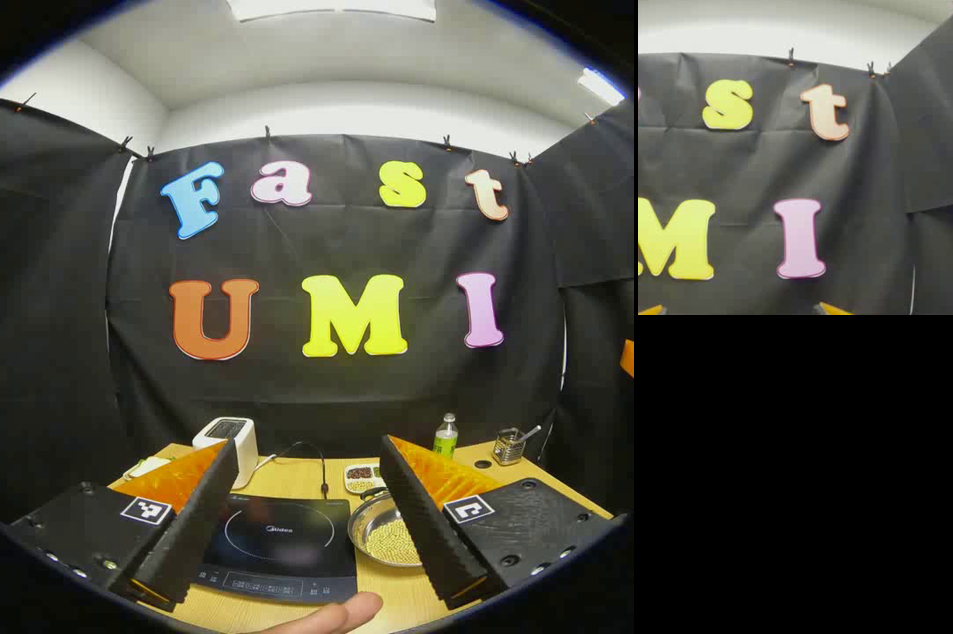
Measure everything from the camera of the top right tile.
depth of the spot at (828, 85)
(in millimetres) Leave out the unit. 1293
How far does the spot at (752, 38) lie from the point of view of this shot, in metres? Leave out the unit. 1.549
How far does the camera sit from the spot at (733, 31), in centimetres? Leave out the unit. 155.0
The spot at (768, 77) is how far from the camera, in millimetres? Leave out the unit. 1255
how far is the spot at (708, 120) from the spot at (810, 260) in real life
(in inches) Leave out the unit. 27.6
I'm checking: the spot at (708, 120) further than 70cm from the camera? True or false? True.
